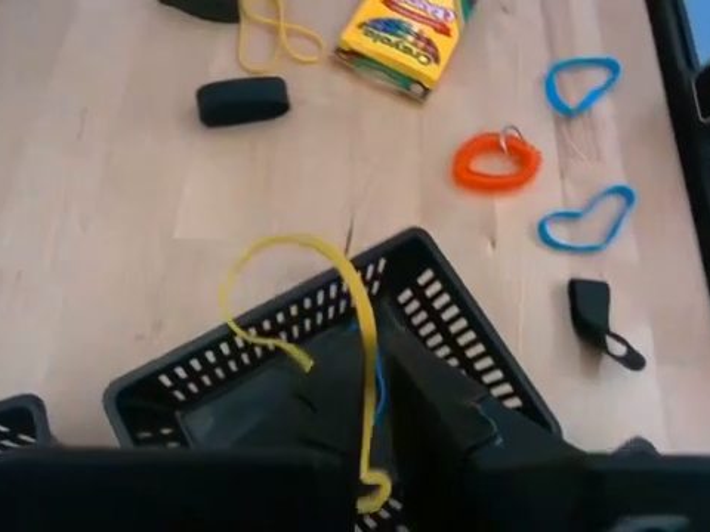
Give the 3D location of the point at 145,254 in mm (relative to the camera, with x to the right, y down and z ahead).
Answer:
(-114, -6, 253)

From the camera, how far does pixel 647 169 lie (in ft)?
1.113

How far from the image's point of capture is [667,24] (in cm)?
39.2

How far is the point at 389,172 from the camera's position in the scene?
0.300 m

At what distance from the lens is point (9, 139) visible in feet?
0.861

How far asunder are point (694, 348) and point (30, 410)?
346 mm

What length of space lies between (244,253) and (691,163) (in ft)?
1.034

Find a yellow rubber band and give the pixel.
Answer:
(369, 343)

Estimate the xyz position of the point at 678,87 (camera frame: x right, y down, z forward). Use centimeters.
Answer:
(23.8, -13.1, 36.6)

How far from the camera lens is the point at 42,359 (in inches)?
8.85

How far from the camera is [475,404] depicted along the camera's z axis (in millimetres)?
72

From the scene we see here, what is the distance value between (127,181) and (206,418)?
14.2 cm

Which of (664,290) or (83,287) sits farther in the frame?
(664,290)

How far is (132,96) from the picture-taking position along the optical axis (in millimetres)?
287

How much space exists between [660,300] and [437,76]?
199 millimetres

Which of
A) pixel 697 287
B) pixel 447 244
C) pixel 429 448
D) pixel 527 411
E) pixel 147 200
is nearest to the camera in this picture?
pixel 429 448

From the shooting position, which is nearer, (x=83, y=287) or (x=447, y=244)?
(x=83, y=287)

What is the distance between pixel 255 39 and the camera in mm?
319
